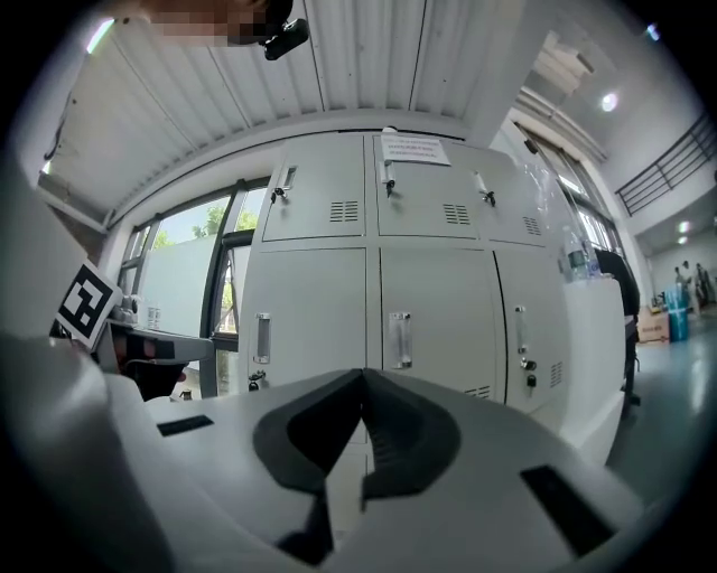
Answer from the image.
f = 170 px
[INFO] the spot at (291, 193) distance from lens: 41.3 cm.
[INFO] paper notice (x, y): (413, 148)
